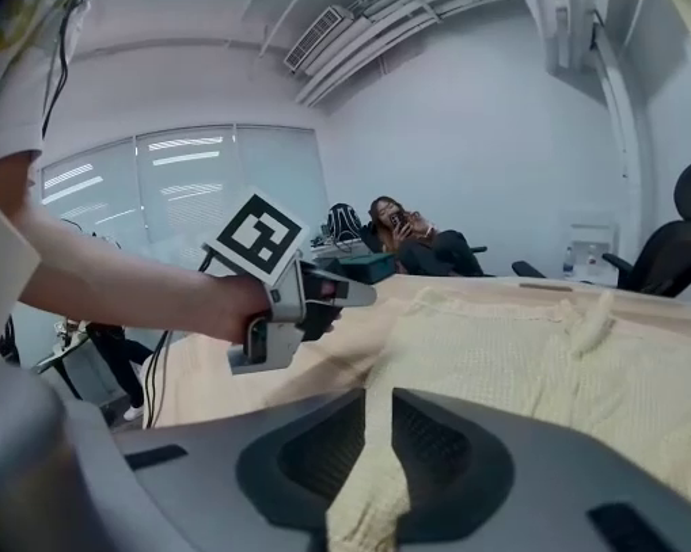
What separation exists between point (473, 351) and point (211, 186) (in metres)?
2.575

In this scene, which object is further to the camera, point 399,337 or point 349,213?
point 349,213

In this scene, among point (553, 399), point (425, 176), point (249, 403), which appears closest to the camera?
point (553, 399)

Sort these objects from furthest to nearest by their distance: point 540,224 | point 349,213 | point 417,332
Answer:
point 349,213 > point 540,224 > point 417,332

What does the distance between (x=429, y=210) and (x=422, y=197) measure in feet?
0.503

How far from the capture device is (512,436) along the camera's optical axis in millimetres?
41

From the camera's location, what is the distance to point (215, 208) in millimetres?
1990

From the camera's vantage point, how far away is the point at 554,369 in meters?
0.142

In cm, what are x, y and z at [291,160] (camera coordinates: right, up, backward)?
(-71.3, 145.8, -243.0)

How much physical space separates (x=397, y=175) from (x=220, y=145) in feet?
6.449

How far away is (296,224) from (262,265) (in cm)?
4.7

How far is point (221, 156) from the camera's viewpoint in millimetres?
1965

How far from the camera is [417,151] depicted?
1767mm

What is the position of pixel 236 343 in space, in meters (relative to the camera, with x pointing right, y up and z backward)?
(-0.114, -0.069, -0.198)

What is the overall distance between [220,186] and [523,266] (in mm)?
2645

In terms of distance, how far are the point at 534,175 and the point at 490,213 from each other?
1.532 feet

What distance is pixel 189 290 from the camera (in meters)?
0.164

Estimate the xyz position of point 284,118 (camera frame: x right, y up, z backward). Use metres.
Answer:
(-0.831, 2.011, -2.280)

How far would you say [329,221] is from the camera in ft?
7.170

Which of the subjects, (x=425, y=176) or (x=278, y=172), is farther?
(x=278, y=172)

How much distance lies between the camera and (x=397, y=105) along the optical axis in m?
1.773

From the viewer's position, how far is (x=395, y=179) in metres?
2.028

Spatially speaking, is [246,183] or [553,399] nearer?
[553,399]
